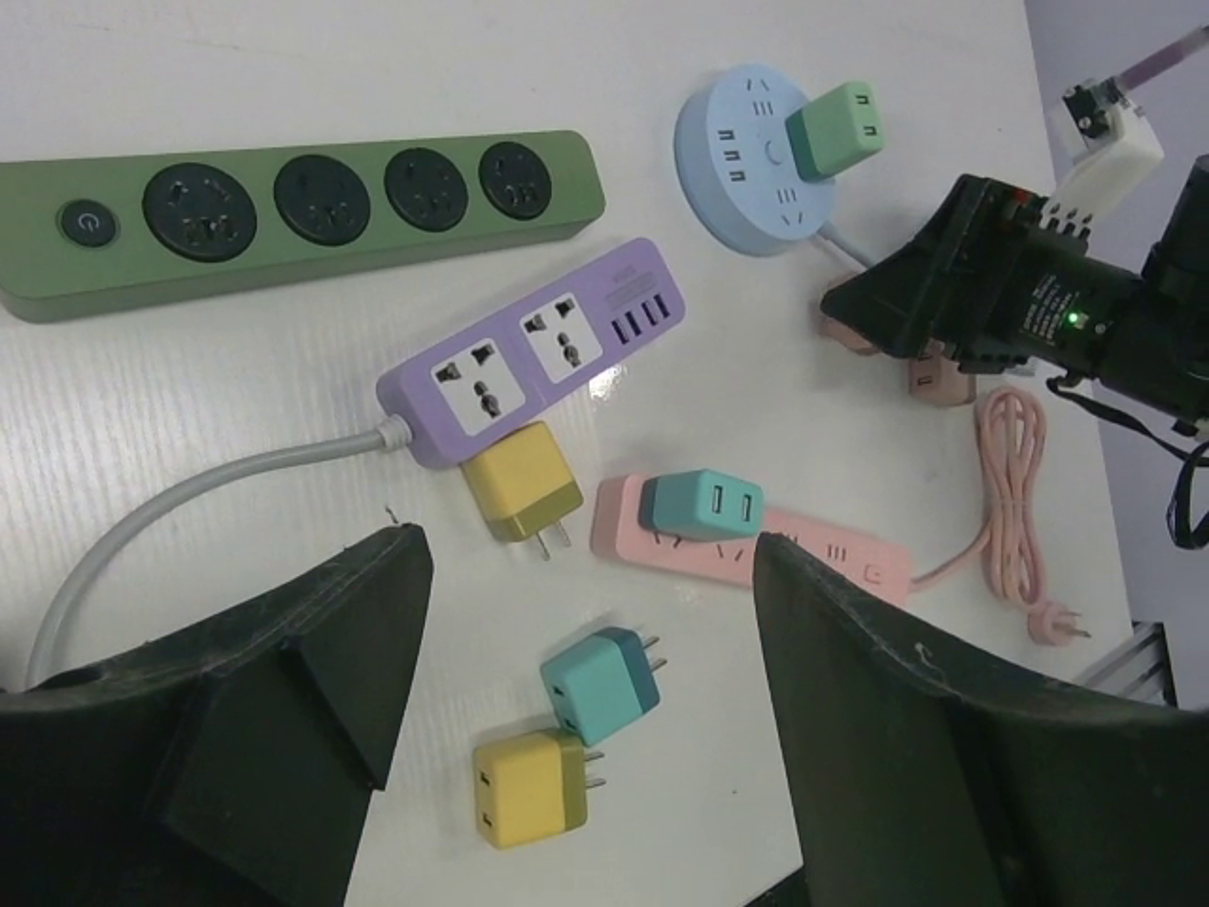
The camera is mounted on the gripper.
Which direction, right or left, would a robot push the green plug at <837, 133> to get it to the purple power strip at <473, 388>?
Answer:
Left.
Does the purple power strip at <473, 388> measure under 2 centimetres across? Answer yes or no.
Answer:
No.
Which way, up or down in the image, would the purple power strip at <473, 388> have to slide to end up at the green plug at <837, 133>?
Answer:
Up.
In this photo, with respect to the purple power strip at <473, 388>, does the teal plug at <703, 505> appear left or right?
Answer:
Right.
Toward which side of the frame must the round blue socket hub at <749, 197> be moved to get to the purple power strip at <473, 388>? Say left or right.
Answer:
Left.
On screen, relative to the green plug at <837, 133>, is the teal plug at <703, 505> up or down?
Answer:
Down.
